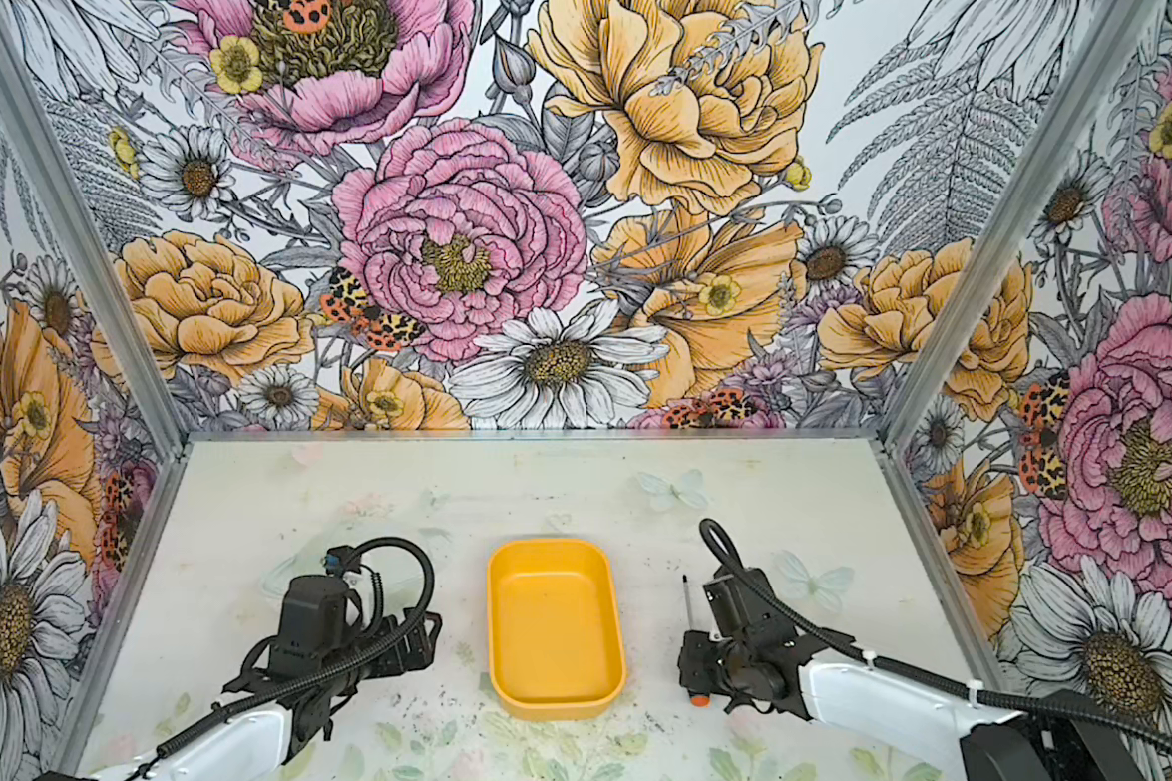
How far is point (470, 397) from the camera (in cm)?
122.9
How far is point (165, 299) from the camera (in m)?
1.08
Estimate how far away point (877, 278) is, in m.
1.07
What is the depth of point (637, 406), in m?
1.25
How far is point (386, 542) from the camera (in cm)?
77.9
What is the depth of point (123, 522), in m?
1.14
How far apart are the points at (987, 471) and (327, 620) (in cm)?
91.9
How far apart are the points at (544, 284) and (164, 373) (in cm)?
60.9
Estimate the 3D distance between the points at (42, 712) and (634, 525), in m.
0.82
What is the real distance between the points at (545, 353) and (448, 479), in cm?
24.7
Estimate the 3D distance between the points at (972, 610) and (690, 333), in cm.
56.8
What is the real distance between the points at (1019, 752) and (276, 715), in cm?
52.5
